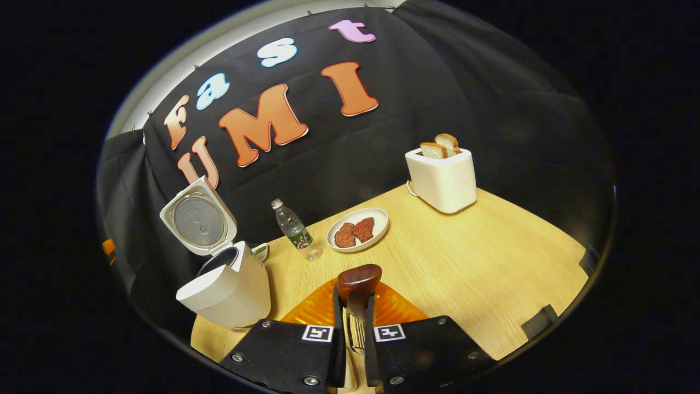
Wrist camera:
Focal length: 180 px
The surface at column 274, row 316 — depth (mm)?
About 291 mm.
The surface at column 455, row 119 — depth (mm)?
About 602 mm.
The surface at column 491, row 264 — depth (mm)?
About 217 mm.
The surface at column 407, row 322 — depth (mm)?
About 72 mm.
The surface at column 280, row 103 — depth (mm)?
About 541 mm.
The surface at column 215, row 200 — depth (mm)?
About 351 mm.
